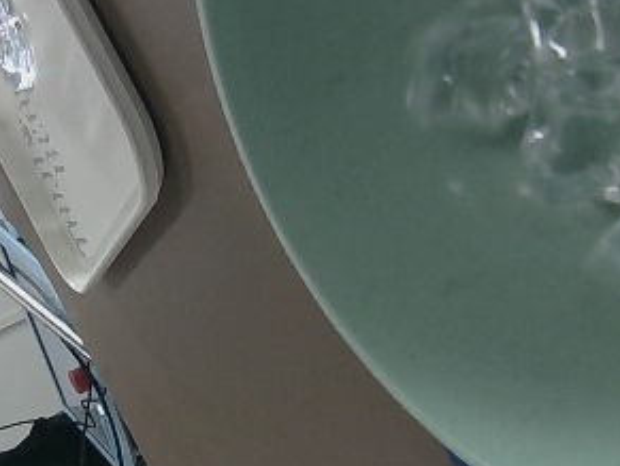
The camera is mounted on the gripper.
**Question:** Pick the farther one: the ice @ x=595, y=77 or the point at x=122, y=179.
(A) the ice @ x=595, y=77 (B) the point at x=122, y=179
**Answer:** (B) the point at x=122, y=179

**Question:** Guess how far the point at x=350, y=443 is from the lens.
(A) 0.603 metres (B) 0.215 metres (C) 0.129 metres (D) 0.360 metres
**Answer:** (D) 0.360 metres

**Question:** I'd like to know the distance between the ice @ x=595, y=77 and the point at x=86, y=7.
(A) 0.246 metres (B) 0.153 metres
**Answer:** (A) 0.246 metres

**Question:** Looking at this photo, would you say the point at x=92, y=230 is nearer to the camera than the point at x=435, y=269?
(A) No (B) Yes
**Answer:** (A) No

